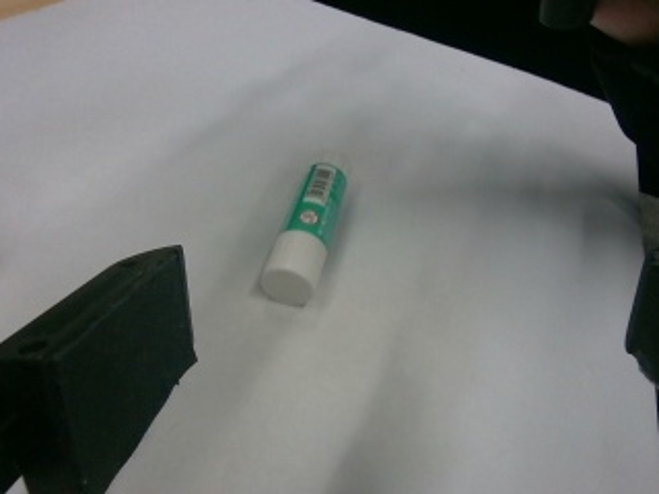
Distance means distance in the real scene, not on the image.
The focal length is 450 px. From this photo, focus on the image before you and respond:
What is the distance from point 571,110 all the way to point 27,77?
43.6 centimetres

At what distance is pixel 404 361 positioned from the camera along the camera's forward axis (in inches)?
7.99

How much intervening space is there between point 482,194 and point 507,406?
0.490 ft

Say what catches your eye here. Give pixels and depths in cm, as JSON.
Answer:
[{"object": "glue stick", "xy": [305, 233], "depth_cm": 21.4}]

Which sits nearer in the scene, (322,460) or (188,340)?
(188,340)

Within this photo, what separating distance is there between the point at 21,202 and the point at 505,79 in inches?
15.70

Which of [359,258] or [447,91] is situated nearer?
[359,258]

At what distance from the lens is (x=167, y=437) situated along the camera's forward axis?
0.560 feet

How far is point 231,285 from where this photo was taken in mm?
222

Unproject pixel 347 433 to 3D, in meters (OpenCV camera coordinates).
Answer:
(0.007, 0.075, 0.178)

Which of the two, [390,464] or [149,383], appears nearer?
[149,383]

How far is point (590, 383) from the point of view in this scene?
0.672 feet

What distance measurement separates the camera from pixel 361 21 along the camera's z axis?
46.8cm

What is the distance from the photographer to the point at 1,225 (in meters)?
0.23

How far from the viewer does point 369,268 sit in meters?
0.24

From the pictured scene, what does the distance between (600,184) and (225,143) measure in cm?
27.3

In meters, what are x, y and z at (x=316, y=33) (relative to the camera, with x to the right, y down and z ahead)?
(-0.012, -0.205, 0.432)

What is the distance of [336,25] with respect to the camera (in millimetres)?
454
